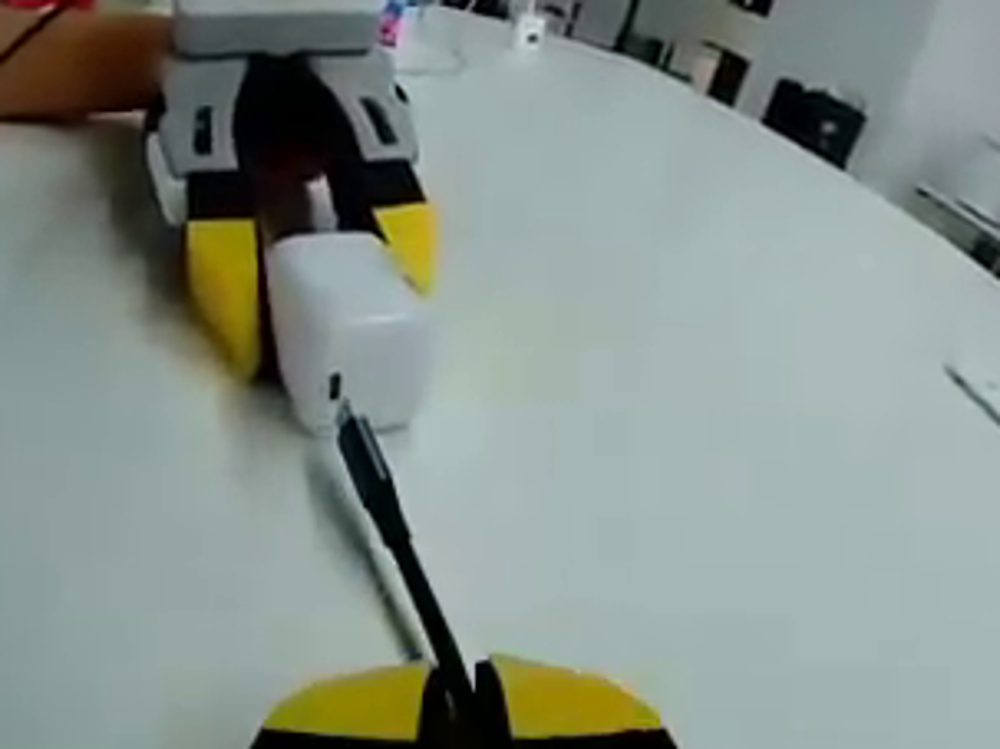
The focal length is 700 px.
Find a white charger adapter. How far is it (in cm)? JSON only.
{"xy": [344, 315], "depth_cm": 16.6}
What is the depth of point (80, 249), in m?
0.220
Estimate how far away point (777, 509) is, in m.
0.202
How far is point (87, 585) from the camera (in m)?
0.119
